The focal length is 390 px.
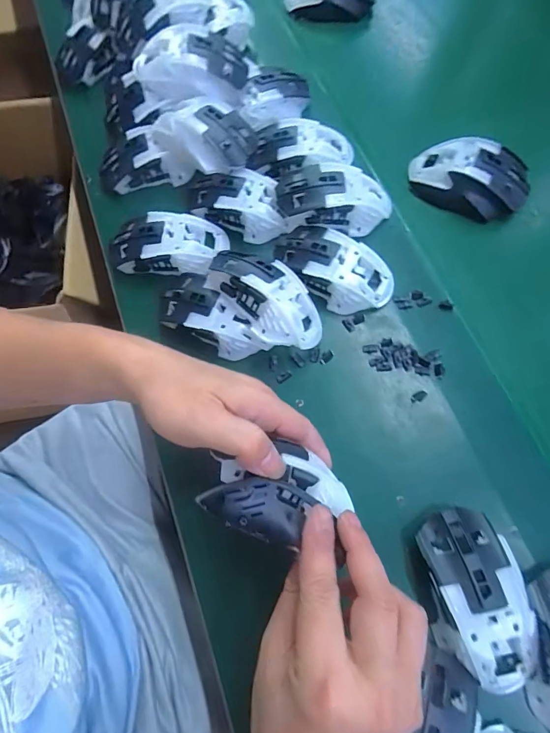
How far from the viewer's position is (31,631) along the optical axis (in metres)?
0.271

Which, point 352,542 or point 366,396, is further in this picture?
point 366,396

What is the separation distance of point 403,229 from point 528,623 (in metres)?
0.346

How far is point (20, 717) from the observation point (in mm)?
243

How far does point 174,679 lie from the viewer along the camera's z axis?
1.168 ft

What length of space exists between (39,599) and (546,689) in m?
0.359

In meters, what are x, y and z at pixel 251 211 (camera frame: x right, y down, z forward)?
(-0.023, -0.150, 0.378)

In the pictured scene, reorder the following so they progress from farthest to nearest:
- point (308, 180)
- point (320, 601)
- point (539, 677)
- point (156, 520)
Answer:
point (156, 520), point (308, 180), point (539, 677), point (320, 601)

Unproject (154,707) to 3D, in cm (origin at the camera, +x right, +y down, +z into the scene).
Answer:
(-10.3, 29.1, 33.5)

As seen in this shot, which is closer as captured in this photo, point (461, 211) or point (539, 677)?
point (539, 677)

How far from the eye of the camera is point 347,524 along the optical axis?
236mm

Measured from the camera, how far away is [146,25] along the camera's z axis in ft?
1.370

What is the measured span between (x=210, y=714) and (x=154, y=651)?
0.256 ft

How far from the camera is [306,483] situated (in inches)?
9.88

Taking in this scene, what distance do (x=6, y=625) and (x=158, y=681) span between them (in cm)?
15.2

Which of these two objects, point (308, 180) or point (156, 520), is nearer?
point (308, 180)

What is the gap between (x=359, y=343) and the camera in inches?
14.15

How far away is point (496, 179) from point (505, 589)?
0.359m

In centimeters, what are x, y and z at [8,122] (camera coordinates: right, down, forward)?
(-43.9, -40.3, 64.7)

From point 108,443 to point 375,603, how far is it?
12.91 inches

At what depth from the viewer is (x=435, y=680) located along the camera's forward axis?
26.0 centimetres

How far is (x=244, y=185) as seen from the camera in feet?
1.250

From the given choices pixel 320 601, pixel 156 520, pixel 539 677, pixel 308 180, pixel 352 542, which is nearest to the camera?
pixel 320 601
